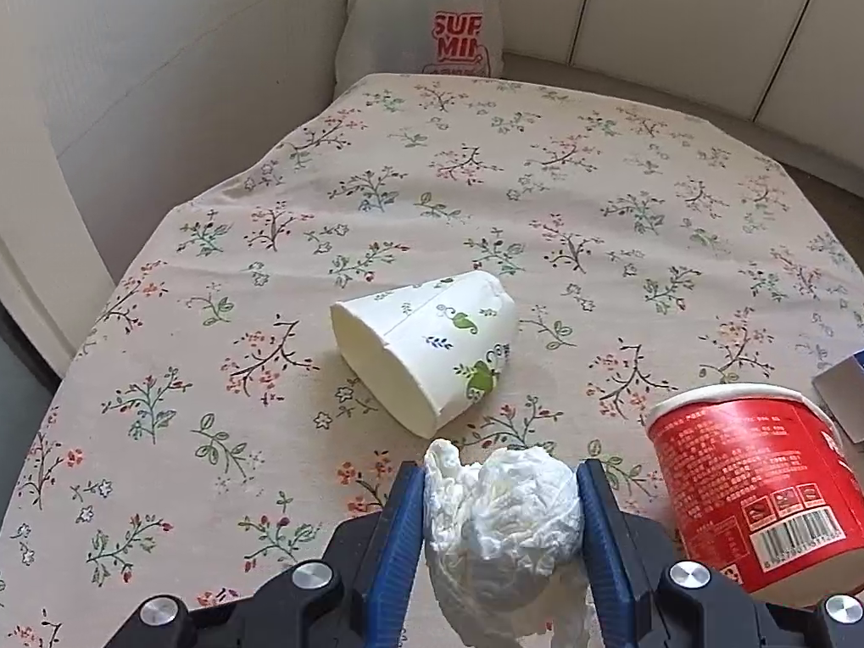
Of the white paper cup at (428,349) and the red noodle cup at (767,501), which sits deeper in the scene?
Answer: white paper cup
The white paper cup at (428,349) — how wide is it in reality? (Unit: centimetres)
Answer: 8.1
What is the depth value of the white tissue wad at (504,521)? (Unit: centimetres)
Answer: 10.2
